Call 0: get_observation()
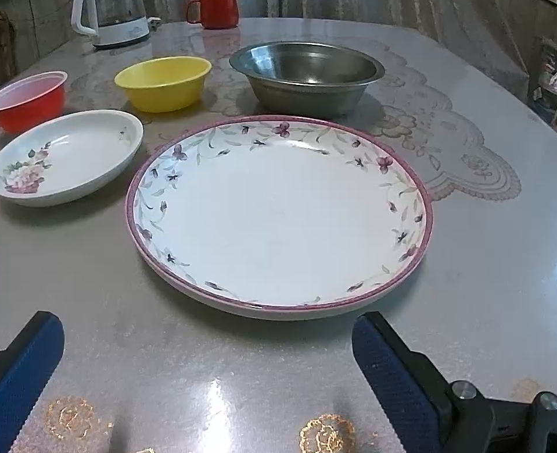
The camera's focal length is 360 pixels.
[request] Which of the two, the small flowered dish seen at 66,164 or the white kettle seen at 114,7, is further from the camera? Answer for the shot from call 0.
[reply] The white kettle is further.
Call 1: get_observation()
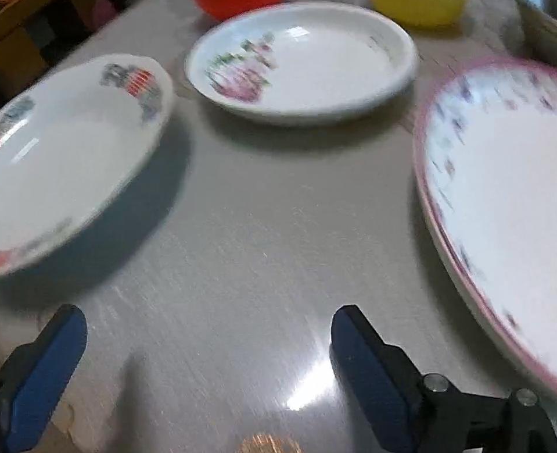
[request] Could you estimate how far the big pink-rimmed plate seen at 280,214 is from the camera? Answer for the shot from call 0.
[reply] About 251 mm.
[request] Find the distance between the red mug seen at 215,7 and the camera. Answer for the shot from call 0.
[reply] Close to 676 mm.
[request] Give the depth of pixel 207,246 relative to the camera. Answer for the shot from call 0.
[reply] About 225 mm from the camera.
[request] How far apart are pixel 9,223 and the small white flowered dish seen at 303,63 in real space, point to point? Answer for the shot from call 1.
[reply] Around 236 mm.
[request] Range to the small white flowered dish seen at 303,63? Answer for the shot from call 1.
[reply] The depth is 240 mm.
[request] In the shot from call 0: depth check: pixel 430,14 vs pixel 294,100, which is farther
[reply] Pixel 430,14 is further away.
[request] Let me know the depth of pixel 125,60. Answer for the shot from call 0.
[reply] It's roughly 554 mm from the lens.
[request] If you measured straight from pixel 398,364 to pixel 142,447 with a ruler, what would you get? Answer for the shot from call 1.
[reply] About 104 mm apart.
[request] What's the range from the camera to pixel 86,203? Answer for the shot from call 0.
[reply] Roughly 254 mm.
